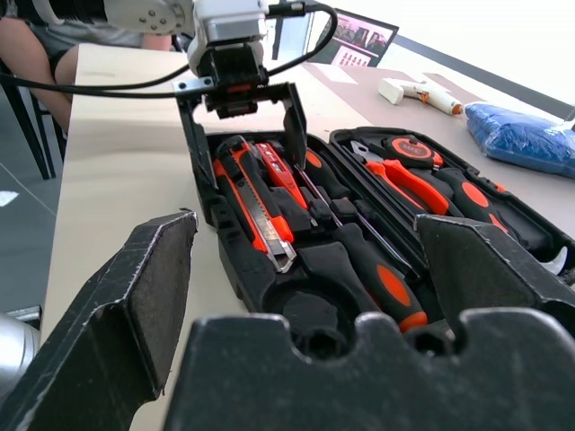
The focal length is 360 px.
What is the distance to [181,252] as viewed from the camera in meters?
0.089

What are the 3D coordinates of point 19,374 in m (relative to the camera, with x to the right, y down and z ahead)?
(-0.271, 0.166, 0.355)

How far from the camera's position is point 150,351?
65 mm

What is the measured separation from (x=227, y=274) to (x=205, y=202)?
6.1cm

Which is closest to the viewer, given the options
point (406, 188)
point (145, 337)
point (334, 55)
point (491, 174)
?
point (145, 337)

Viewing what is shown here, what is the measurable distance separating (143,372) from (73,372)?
0.048 ft

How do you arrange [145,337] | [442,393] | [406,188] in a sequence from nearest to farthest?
[442,393] < [145,337] < [406,188]

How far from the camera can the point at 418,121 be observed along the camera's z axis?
0.570 meters

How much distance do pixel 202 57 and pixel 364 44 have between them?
877mm

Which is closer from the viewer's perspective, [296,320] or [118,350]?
[118,350]

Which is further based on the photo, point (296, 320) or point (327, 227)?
point (327, 227)

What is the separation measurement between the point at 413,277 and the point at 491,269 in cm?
18.7

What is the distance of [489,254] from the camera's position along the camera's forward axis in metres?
0.070

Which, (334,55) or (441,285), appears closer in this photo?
(441,285)

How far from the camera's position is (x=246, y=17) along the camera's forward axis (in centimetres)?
24.5

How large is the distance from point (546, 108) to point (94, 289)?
983mm

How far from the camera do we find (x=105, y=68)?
495mm

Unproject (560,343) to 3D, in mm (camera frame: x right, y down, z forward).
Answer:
(37, 18, 47)

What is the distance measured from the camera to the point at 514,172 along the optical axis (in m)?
0.473

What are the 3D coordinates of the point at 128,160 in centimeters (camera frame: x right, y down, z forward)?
(-14.3, -4.7, 32.1)

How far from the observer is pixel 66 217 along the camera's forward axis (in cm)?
25.0

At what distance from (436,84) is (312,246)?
68.4 centimetres

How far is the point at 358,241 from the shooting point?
0.252 meters
